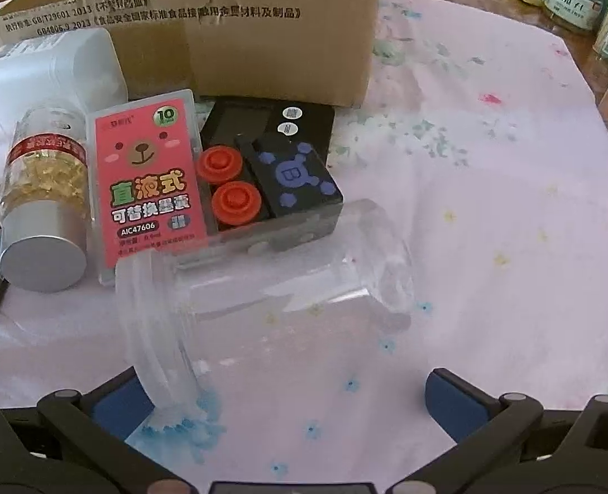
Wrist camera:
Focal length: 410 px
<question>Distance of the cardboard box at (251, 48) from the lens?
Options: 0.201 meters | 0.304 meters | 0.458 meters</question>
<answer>0.201 meters</answer>
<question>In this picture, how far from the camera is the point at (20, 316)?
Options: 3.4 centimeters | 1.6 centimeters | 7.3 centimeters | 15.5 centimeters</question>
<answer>15.5 centimeters</answer>
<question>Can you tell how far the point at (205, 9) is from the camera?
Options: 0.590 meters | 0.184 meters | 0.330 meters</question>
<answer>0.184 meters</answer>
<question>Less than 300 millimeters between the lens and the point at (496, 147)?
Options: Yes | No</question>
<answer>Yes</answer>
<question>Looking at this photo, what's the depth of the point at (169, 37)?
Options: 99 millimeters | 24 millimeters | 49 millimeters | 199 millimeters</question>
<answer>199 millimeters</answer>
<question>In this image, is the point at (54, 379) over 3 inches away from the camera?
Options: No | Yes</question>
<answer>Yes</answer>
